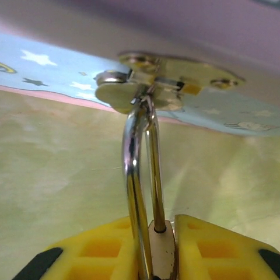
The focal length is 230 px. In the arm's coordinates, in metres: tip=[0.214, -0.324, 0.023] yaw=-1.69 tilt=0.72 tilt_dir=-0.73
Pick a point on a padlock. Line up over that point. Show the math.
Padlock: pixel (161, 251)
Spot straight below the gripper: (159, 211)
Offset right in the picture: about -0.007 m
Offset up in the picture: about -0.009 m
Picture right, in the arm's axes = (cos(yaw), sin(yaw)) = (cos(-1.69), sin(-1.69)) = (-0.119, -0.993)
Picture up, in the arm's axes = (-sin(yaw), cos(yaw)) = (0.993, -0.119)
Move = offset right * picture right + offset up * picture up = -0.007 * (-0.119, -0.993) + (-0.009) * (0.993, -0.119) = (-0.008, 0.008) m
New position = tip + move = (0.214, -0.324) + (-0.008, 0.008) = (0.206, -0.316) m
Distance to move = sqrt((-0.008)^2 + 0.008^2) = 0.011 m
Lined up to begin with (within 0.02 m)? 0.011 < 0.02, so yes
